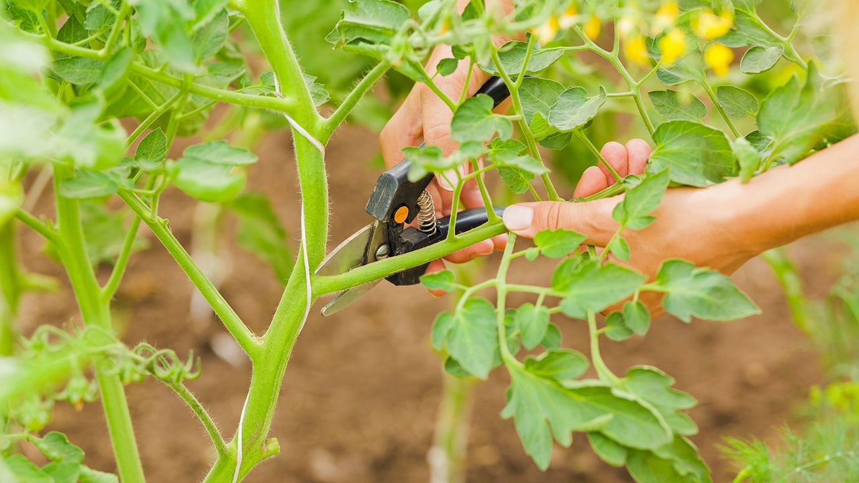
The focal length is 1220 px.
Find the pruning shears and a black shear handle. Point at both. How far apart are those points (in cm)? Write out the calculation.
Pruning shears: pixel (395, 223), depth ≈ 78.8 cm
Black shear handle: pixel (398, 175), depth ≈ 75.8 cm
Offset in the image plane ≈ 2.9 cm
Depth offset = 78.8 - 75.8 = 3.0 cm
Straight-line distance = sqrt(offset in the image plane^2 + depth offset^2) = sqrt(2.9^2 + 3.0^2) = 4.2 cm
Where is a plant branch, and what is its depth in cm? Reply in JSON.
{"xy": [196, 275], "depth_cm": 69.5}
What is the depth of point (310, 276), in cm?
71.2
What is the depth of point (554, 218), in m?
0.735
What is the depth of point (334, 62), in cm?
107.0
